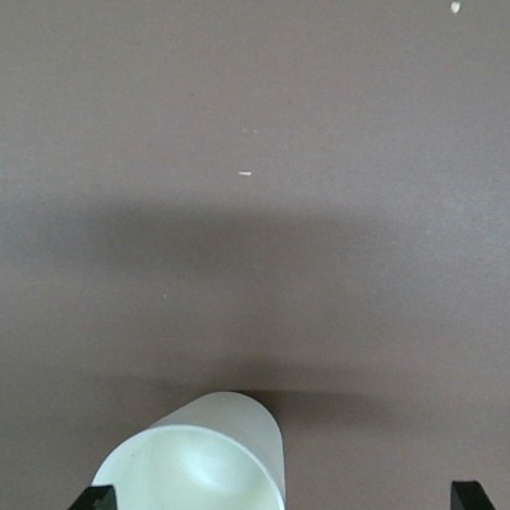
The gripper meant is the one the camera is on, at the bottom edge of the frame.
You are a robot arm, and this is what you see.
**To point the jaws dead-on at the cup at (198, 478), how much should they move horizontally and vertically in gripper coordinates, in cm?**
left by 4.9 centimetres, down by 4.9 centimetres

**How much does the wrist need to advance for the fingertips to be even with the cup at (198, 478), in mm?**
~114 millimetres

